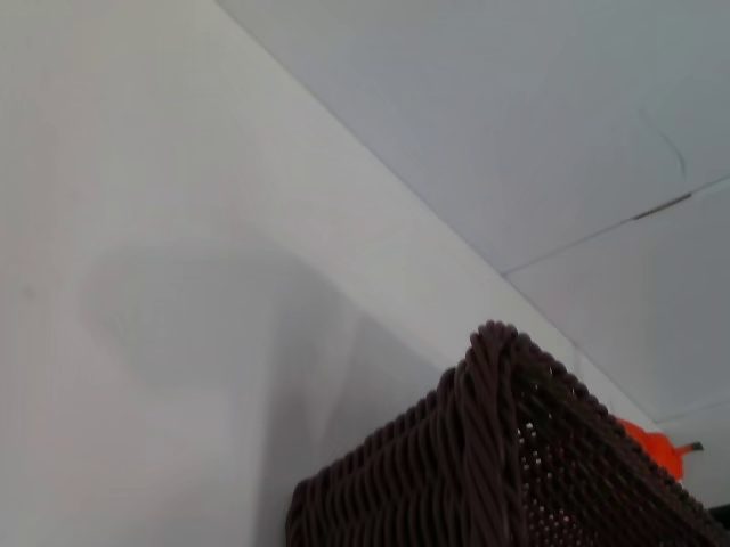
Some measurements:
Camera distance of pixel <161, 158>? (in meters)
Around 0.304 meters.
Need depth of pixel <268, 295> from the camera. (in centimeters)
About 32.3 centimeters from the camera.
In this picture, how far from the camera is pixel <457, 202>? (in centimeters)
Depth: 52.9 centimeters.
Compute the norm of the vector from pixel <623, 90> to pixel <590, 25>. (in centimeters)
I'd say 5.7 centimeters.
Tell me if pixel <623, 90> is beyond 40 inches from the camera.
no
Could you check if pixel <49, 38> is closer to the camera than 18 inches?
yes
